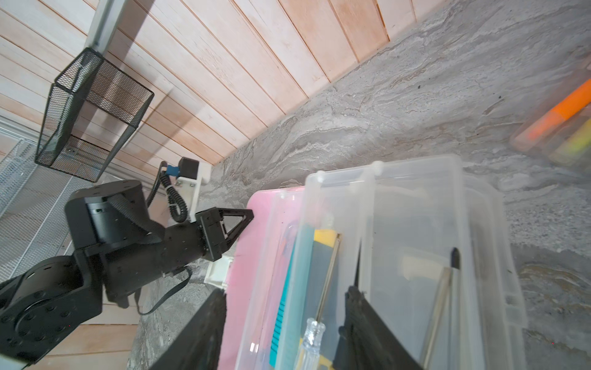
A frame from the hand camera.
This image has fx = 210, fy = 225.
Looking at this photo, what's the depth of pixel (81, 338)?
Approximately 0.600m
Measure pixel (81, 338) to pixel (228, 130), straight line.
Approximately 0.709m
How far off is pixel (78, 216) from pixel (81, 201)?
Approximately 0.015m
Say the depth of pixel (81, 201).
Approximately 0.208m
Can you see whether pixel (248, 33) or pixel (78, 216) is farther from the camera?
Pixel (248, 33)
